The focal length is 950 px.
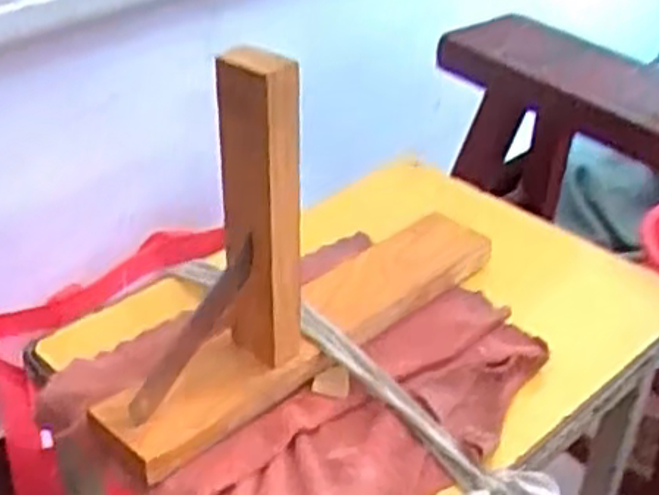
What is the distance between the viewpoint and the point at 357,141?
1271 mm

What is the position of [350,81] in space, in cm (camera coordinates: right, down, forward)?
(2.5, -20.0, 114.5)

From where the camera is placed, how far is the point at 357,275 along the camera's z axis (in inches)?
22.40

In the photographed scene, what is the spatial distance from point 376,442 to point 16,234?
16.15 inches

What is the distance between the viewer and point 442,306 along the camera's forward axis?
54.8 cm

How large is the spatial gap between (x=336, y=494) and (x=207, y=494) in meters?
0.058

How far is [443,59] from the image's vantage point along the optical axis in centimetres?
100.5

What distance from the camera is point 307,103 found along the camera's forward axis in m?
1.144

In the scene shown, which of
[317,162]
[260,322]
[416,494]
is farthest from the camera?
[317,162]

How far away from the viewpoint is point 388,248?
58.1 centimetres

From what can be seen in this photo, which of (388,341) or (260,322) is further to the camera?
(388,341)

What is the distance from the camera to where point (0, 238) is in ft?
2.435

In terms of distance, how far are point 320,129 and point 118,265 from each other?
45.6 cm

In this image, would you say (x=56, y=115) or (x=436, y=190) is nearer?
(x=436, y=190)

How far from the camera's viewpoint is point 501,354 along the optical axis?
51.5 cm

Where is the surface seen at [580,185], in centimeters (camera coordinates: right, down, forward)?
(35.5, -8.7, 135.1)

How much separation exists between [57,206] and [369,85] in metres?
0.522

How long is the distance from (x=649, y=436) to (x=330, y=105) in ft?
1.798

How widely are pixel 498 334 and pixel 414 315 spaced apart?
49 mm

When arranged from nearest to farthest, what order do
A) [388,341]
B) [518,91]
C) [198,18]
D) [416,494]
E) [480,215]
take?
[416,494], [388,341], [480,215], [198,18], [518,91]

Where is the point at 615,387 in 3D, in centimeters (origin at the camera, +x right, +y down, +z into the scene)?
(15.3, 7.5, 51.1)

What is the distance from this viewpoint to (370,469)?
43.5 cm
